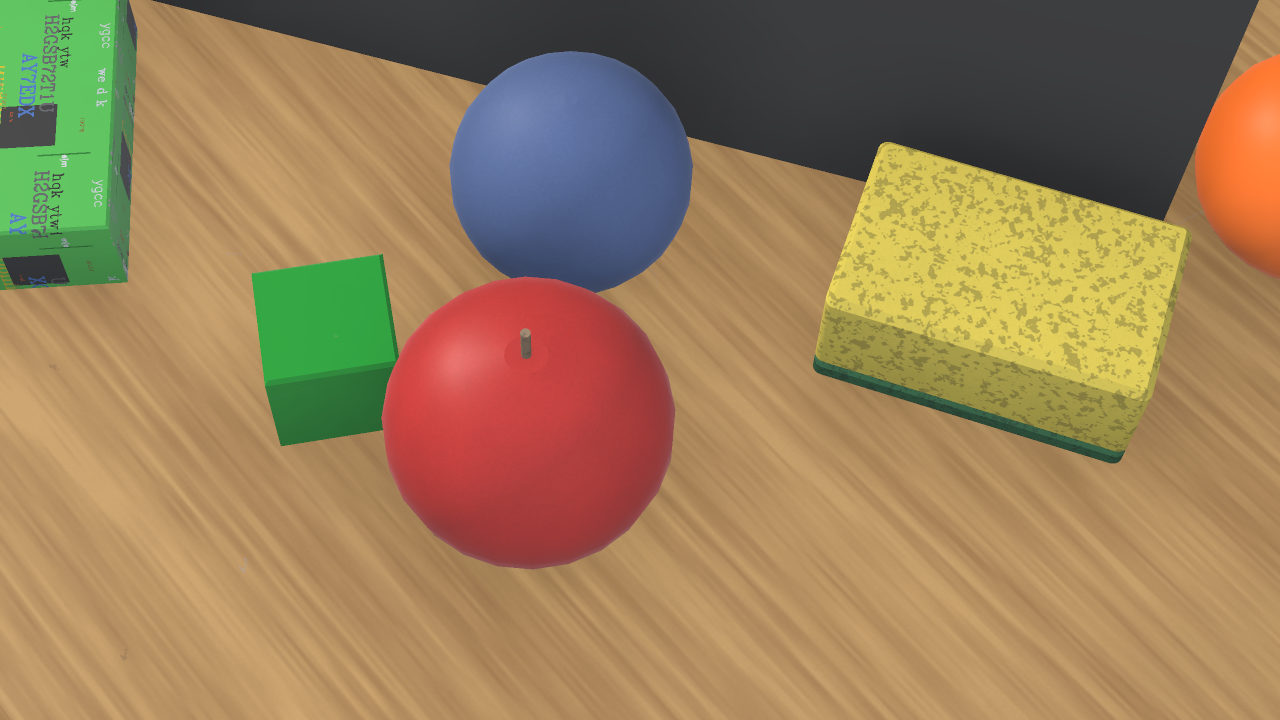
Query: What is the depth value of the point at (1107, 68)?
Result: 542 mm
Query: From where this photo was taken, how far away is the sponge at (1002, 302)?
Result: 549 mm
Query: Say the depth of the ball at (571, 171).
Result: 539 mm
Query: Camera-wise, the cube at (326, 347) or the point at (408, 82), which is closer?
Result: the cube at (326, 347)
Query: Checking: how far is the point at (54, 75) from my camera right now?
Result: 590 mm
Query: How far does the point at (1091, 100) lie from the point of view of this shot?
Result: 555 mm
